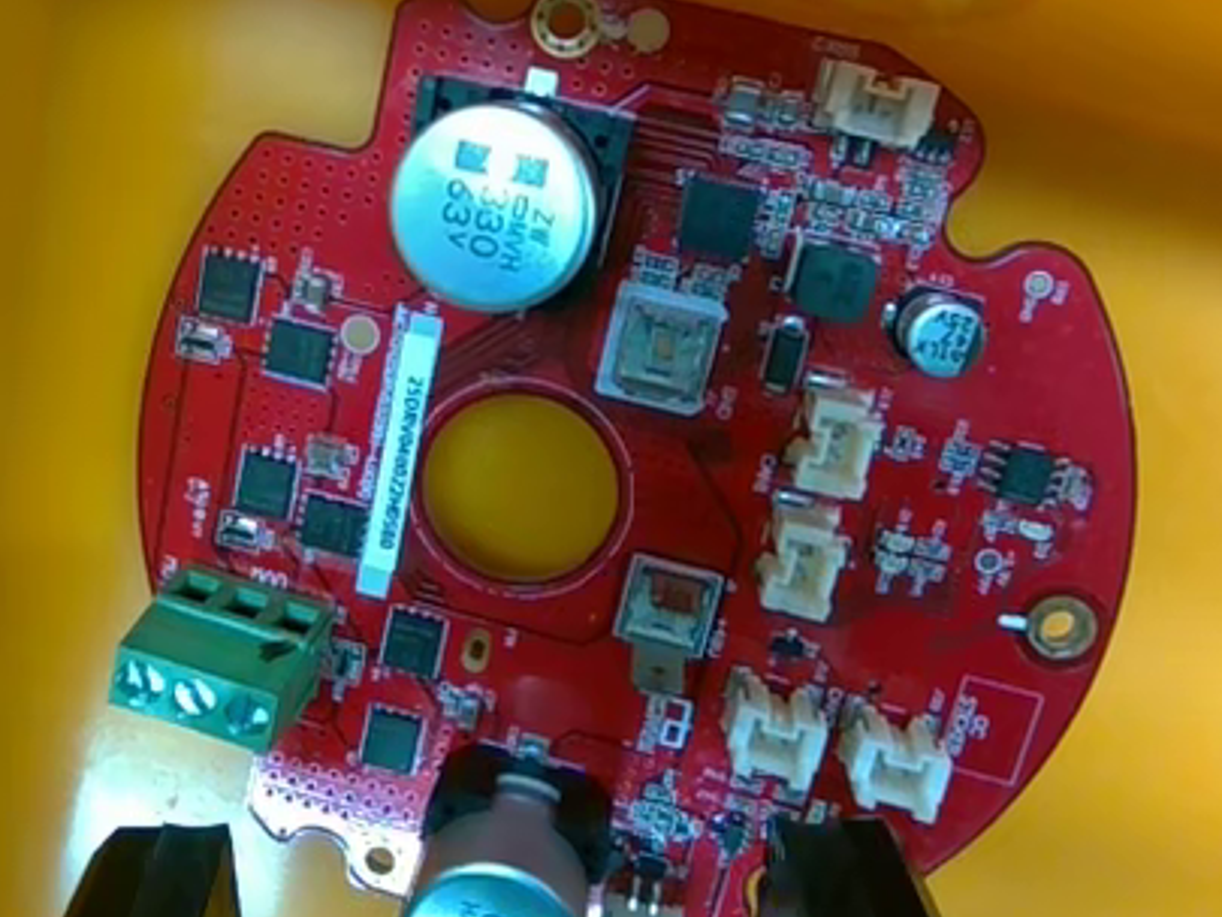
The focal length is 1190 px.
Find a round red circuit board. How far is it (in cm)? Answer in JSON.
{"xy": [692, 484], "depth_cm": 10.8}
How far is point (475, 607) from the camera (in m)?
0.113
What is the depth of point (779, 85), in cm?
10.1
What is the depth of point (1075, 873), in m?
0.128
